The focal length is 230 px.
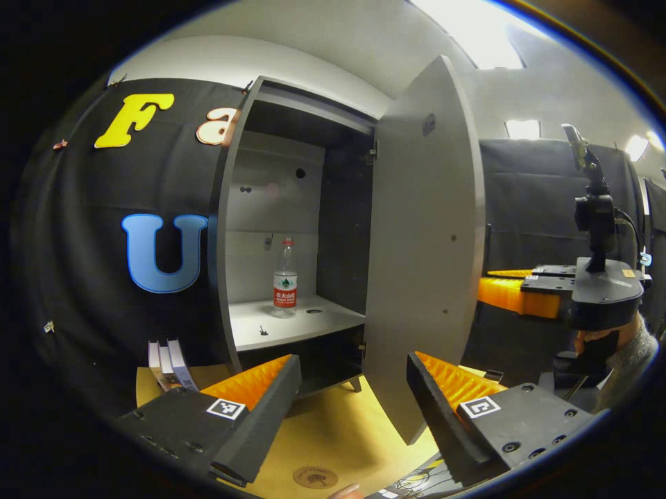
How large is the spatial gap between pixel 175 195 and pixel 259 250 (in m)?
0.400

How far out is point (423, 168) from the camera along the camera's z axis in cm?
34.7

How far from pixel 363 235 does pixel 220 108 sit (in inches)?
33.08

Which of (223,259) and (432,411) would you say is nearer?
(432,411)

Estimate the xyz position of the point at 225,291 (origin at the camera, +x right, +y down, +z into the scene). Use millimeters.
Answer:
(-180, 78, 335)

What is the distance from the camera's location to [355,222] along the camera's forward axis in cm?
62.0

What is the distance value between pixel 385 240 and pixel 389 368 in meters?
0.336

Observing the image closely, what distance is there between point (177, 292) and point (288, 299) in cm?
44.5

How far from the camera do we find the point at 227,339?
33.3 cm

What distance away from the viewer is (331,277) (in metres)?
0.718

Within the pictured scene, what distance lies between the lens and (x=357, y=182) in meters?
0.611

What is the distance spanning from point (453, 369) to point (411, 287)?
0.940 ft

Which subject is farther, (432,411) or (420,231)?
(420,231)

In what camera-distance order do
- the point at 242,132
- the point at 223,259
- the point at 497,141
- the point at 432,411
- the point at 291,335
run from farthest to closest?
the point at 497,141 > the point at 242,132 > the point at 291,335 > the point at 223,259 > the point at 432,411

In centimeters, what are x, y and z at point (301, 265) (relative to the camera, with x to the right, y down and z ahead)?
(-11.0, 6.4, 76.0)

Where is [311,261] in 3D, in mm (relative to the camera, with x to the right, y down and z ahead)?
(-75, 49, 781)

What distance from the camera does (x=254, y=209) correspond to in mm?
660

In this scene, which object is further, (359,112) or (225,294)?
(359,112)

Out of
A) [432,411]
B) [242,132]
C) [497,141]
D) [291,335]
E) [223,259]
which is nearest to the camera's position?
[432,411]

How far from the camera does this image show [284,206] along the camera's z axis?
2.355 ft

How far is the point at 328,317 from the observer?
569 millimetres

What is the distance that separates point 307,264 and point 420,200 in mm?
502

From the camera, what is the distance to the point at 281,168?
2.299 feet
